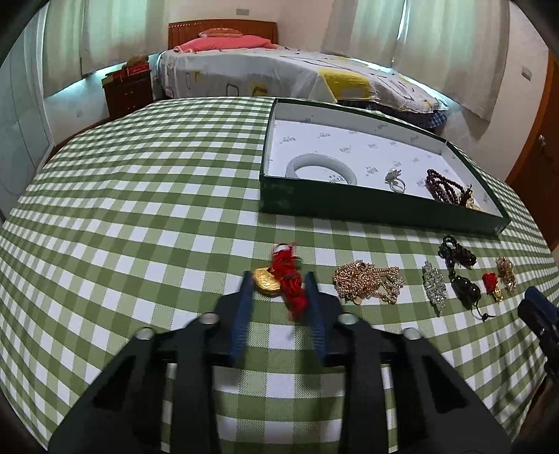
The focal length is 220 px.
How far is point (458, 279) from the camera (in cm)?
13.1
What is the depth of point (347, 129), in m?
0.31
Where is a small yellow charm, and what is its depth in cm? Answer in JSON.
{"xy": [265, 279], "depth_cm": 12.5}
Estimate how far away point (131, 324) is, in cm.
9.9
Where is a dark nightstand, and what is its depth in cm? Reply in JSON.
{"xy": [126, 95], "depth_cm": 125.8}
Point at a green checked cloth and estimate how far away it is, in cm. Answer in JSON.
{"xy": [142, 222], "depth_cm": 15.1}
